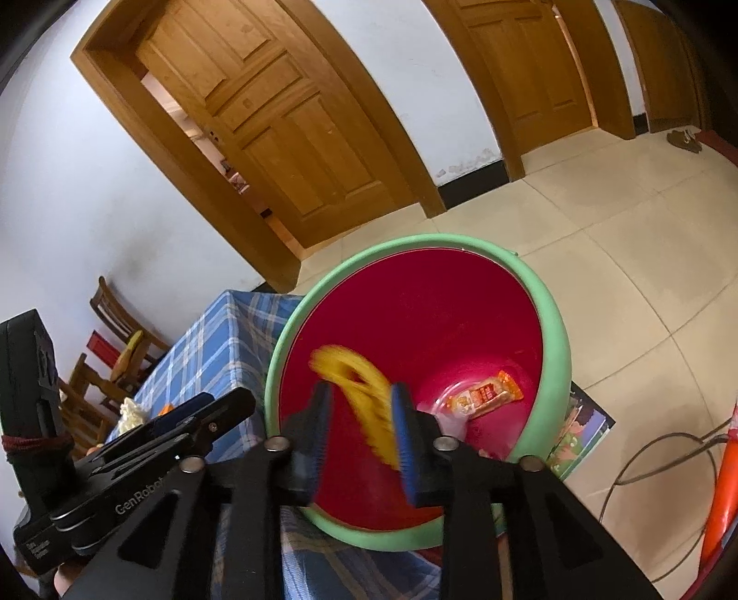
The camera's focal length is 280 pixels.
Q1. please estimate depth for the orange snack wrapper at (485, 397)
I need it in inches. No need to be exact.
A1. 14 in.

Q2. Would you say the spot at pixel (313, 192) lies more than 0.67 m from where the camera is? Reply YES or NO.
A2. YES.

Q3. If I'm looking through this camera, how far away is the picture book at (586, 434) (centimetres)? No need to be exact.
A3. 26 cm.

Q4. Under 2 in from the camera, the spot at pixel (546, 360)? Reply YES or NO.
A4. NO.

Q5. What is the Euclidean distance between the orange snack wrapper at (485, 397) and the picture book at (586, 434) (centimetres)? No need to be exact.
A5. 16 cm.

